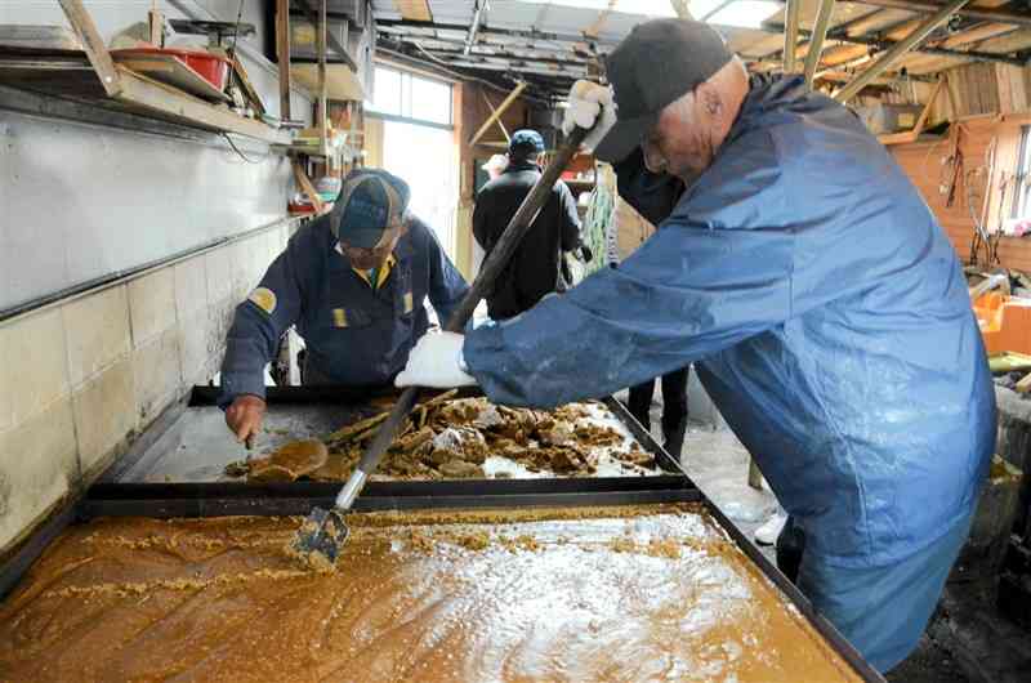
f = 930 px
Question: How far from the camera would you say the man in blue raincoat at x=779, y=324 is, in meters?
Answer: About 1.617 m

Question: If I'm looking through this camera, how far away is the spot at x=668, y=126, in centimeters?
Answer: About 176.1 cm

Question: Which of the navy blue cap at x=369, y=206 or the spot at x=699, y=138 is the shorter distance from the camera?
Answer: The spot at x=699, y=138

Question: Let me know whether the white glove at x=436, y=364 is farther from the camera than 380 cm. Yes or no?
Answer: No

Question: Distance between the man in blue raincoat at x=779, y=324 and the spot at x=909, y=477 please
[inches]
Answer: About 16.1 in

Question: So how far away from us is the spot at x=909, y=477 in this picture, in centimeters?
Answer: About 172.8 cm

